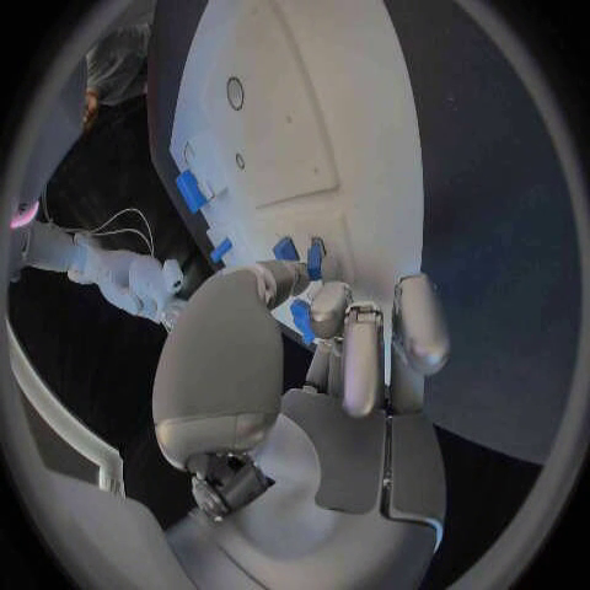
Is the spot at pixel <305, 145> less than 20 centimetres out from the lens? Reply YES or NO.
YES
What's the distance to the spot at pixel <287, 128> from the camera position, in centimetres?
9 centimetres.
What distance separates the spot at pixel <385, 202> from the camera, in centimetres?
About 8 centimetres.
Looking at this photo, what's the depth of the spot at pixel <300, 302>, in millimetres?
It's about 237 millimetres away.
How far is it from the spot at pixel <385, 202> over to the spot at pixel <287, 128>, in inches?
The distance is about 3 inches.
